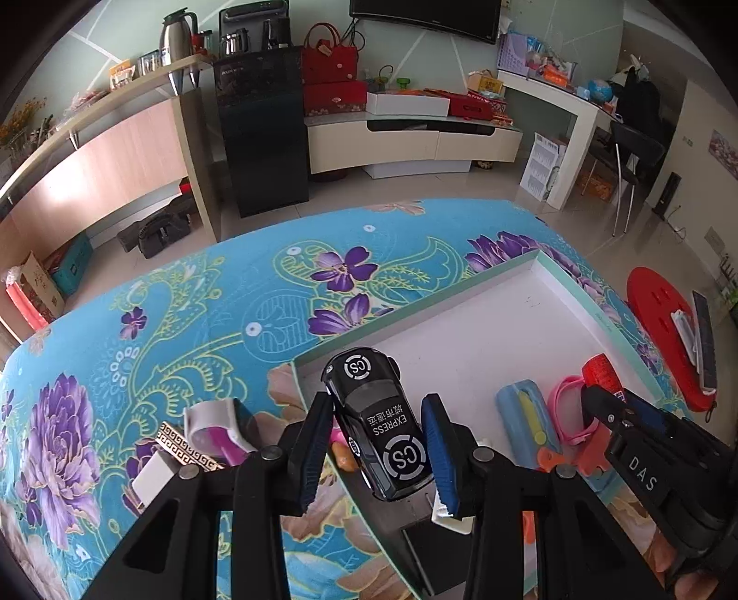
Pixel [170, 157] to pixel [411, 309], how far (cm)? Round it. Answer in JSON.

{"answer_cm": 130}

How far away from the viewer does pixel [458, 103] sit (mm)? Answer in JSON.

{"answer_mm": 1123}

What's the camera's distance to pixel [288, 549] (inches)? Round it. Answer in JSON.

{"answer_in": 6}

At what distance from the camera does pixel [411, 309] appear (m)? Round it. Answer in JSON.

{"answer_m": 0.23}

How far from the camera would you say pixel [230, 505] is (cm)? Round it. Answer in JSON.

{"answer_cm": 6}

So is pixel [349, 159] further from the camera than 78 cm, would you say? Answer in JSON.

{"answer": true}

